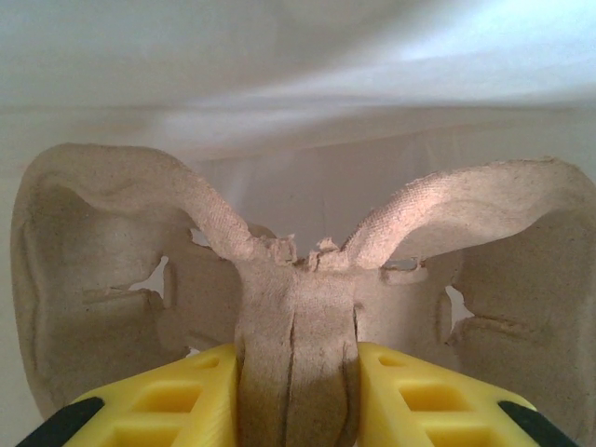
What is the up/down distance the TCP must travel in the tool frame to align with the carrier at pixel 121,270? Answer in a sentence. Moving 3 millimetres up aligns it.
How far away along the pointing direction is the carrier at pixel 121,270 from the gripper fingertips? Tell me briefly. Roughly 36 millimetres.
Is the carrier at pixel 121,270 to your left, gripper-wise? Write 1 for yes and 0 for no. 1
